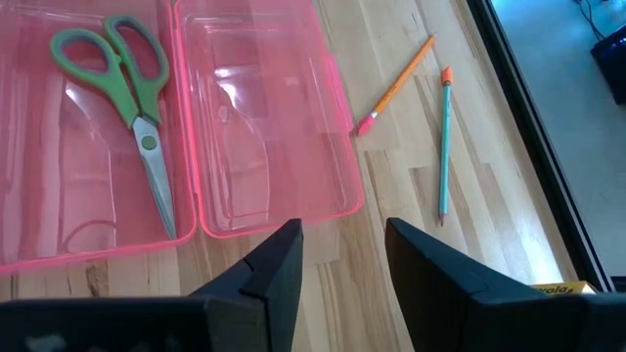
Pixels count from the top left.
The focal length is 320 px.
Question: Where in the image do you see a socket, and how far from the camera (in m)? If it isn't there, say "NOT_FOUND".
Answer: NOT_FOUND

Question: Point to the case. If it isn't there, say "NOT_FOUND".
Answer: (265, 128)

